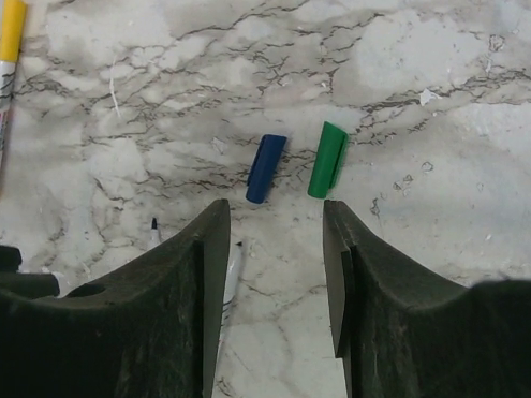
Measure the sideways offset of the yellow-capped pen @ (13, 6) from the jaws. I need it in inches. About 7.0 inches to the left, I think.
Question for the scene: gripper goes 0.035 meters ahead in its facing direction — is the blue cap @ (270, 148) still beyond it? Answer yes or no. yes
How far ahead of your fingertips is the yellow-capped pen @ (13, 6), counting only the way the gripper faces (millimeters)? Approx. 175 millimeters.
